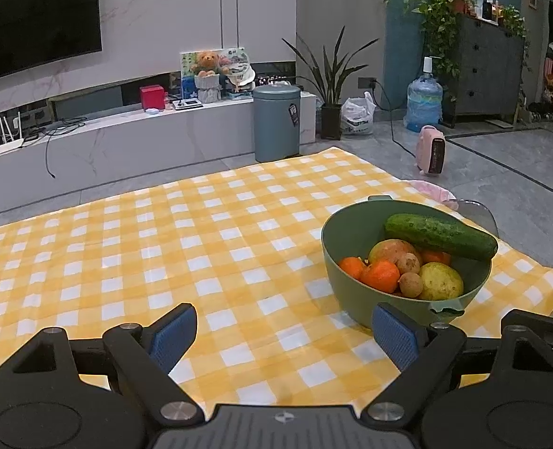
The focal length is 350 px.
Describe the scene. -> A green bowl holding a cucumber and several round fruits or vegetables sits on a table with a yellow and white checked cloth. Black gripper fingers are visible at the bottom edge. Behind the table are a low white ledge, a bin, a potted plant and a large blue water bottle.
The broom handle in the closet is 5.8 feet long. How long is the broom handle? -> 5.8 feet
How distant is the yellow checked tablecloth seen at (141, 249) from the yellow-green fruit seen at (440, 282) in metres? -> 0.42 m
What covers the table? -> A yellow and white checked cloth
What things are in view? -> Bowl of produce, checked tablecloth, black gripper, bin, potted plant, water bottle, teddy bear, screen
